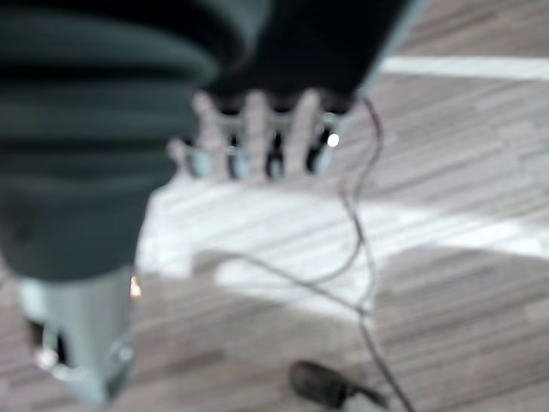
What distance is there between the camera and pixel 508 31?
1.864 feet

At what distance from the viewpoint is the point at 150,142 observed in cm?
6.4

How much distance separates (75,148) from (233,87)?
53 mm

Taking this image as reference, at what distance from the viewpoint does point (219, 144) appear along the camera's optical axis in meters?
0.624

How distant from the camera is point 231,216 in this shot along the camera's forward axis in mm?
557

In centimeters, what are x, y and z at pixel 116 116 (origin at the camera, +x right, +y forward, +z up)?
(-3.8, 7.2, 2.7)

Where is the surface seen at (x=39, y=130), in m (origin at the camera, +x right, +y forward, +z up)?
(-0.055, 0.068, 0.022)

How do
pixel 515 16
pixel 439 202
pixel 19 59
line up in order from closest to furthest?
1. pixel 19 59
2. pixel 439 202
3. pixel 515 16

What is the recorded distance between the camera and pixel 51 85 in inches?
2.53

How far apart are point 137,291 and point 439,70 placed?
0.771 metres

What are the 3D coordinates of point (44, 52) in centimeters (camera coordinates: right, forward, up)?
(-4.9, 6.1, 3.7)

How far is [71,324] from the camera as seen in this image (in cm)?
8.4

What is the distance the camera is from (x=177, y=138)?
0.230 ft

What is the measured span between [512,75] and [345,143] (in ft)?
1.172

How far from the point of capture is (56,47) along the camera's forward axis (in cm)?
6.1

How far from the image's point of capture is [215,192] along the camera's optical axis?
0.582m

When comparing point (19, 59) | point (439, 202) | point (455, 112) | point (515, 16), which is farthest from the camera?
point (515, 16)

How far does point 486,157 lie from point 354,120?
247 mm

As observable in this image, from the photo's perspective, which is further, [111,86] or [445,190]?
[445,190]

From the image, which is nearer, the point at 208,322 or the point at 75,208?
the point at 75,208

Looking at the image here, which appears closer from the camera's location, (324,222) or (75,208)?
(75,208)

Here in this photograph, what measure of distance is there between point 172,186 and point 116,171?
0.562 m

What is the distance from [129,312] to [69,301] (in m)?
0.038
